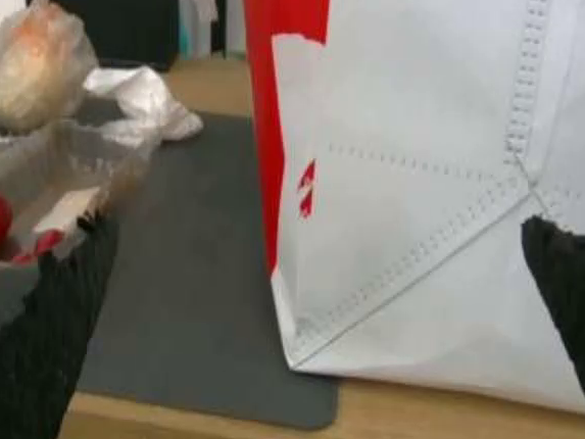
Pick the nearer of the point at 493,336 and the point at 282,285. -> point at 493,336
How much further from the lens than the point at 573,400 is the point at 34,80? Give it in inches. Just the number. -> 8.9
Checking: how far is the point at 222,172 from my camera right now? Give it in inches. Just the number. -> 18.4
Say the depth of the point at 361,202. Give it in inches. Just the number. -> 9.6
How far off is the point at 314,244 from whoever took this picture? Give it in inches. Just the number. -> 10.0
